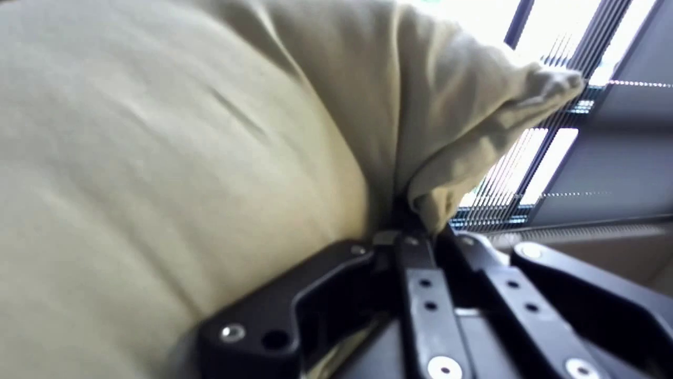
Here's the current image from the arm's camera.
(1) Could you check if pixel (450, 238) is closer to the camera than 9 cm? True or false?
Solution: False
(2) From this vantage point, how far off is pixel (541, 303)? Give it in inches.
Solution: Approx. 3.5 in
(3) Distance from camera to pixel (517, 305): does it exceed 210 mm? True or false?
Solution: False
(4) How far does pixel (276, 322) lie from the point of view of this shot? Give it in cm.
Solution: Approx. 8.9 cm
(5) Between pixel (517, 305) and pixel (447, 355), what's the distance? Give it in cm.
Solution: Approx. 2.8 cm
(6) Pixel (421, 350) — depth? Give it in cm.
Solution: Approx. 7.3 cm
